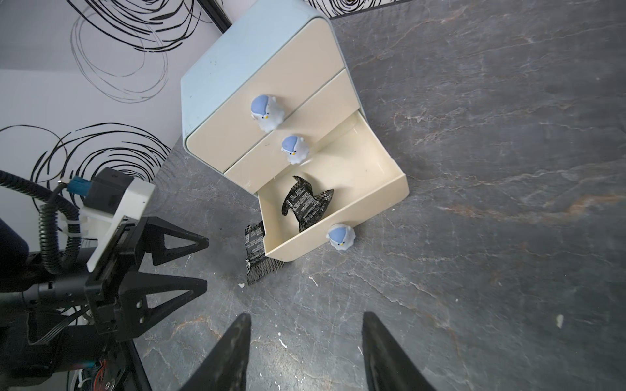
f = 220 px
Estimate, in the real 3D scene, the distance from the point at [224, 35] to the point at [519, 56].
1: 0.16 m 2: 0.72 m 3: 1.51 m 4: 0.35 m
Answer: 4
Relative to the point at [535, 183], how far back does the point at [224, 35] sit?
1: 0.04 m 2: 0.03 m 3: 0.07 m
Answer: 3
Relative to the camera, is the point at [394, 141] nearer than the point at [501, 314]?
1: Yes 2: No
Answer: 2
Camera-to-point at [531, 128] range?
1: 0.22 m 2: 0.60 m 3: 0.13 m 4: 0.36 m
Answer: 1
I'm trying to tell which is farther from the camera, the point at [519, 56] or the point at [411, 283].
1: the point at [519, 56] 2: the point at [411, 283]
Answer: 1
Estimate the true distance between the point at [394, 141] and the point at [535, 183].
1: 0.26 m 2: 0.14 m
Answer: 2
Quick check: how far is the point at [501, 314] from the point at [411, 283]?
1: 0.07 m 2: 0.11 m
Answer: 1
